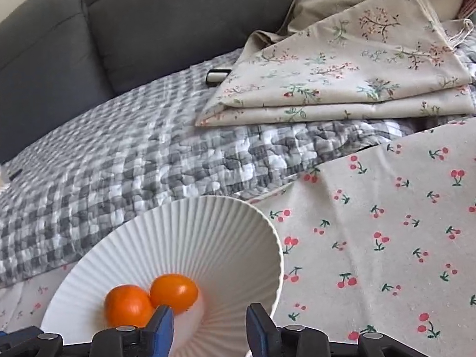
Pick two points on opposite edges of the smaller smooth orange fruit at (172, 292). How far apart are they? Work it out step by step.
Actual span ≈ 3.7 cm
Edge pixels: (150, 285), (196, 300)
Apparent span = √((196 - 150)² + (300 - 285)²) = 48 px
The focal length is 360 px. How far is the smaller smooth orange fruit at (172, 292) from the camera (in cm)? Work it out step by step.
Distance = focal length × actual span / apparent span = 360 × 3.7 / 48 = 27.8 cm
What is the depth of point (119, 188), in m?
0.40
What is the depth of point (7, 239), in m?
0.45
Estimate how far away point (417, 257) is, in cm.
21.7
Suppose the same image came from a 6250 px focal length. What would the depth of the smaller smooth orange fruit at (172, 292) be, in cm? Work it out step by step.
Distance = focal length × actual span / apparent span = 6250 × 3.7 / 48 = 481.8 cm
